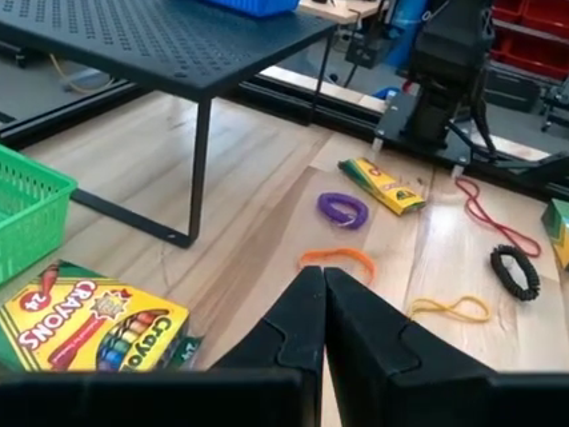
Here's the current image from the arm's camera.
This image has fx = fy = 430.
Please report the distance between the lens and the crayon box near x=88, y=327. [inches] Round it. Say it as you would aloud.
Ten inches.

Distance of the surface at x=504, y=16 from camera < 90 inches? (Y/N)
N.

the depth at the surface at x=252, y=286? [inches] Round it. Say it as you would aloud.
Thirteen inches.

